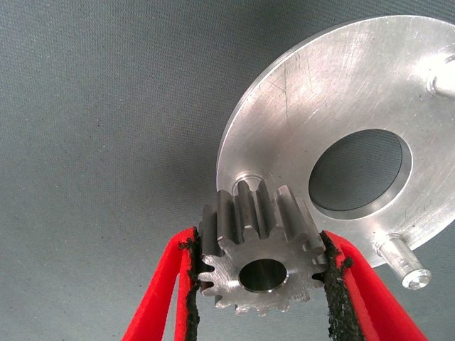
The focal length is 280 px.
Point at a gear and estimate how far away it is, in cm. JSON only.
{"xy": [263, 248], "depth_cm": 8.0}
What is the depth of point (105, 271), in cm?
15.8
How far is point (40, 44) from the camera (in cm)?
10.0
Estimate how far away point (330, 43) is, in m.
0.104
